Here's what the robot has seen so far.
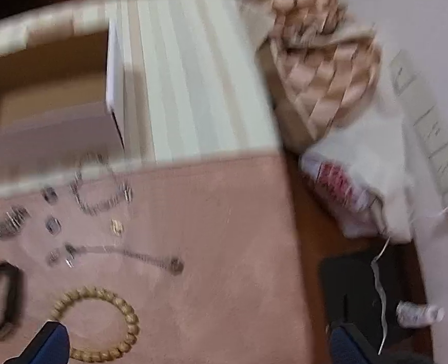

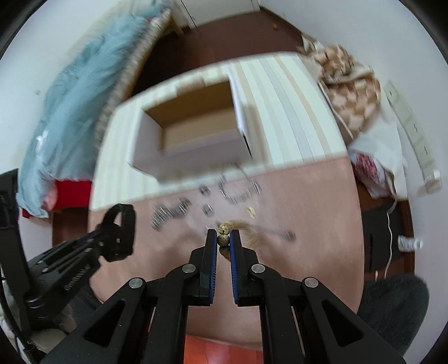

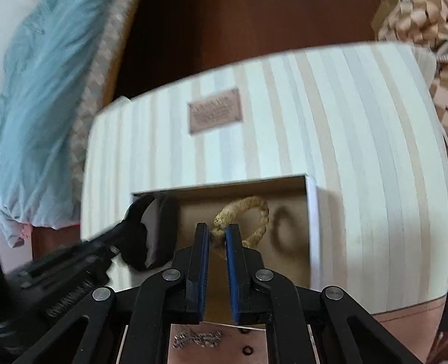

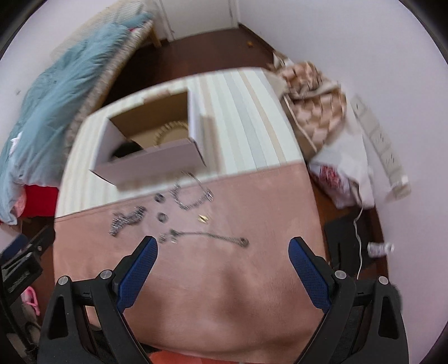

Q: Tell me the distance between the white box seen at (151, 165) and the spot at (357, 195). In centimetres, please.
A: 62.3
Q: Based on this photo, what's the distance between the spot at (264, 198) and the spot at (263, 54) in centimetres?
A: 150.9
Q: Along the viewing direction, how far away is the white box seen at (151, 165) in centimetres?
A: 23.9
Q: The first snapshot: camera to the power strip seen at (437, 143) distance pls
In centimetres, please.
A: 59.2
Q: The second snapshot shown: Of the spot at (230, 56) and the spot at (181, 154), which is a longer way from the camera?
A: spot at (230, 56)
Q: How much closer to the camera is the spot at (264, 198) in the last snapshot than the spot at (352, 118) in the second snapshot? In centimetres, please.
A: 20.7
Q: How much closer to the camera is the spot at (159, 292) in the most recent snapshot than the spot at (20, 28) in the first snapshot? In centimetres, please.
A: 16.8
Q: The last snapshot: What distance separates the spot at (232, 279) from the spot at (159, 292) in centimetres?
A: 10.8
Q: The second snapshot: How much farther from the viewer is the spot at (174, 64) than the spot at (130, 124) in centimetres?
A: 80.4
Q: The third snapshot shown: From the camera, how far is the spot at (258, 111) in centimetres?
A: 25.0
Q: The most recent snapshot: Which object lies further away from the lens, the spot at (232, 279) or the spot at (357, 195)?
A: spot at (357, 195)
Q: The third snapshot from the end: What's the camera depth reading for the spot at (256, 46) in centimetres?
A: 97.0
